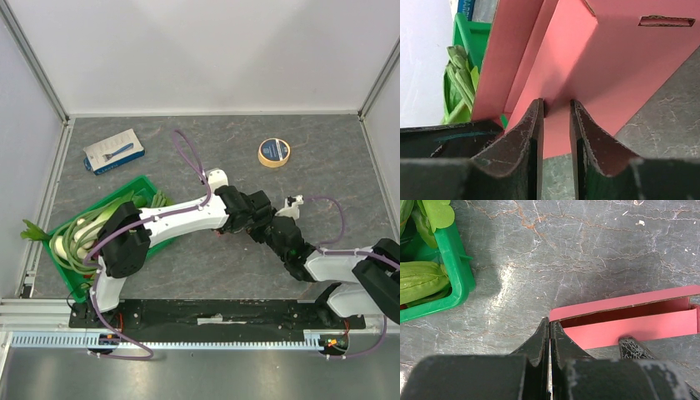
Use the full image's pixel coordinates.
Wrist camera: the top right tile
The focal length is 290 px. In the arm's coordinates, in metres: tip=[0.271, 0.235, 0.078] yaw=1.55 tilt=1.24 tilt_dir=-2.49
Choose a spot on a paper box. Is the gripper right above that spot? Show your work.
Paper box: at (622, 50)
Spot straight below the gripper: (602, 103)
Offset right in the picture ≈ 0.030 m
Offset up in the picture ≈ 0.029 m
Picture right, in the arm's axes = (cos(yaw), sin(yaw)) = (cos(1.55), sin(1.55)) = (0.021, 1.000)
Picture up, in the arm's axes = (-sin(yaw), cos(yaw)) = (-1.000, 0.021)
Move = offset right × picture right + offset up × picture up = 0.030 × (0.021, 1.000) + 0.029 × (-1.000, 0.021) = (-0.028, 0.031) m
Goal = tip + move = (0.271, 0.235) + (-0.028, 0.031) = (0.243, 0.266) m
Length of the move = √((-0.028)² + 0.031²) = 0.042 m
Lined up (within 0.02 m)? 0.042 ≥ 0.02, so no
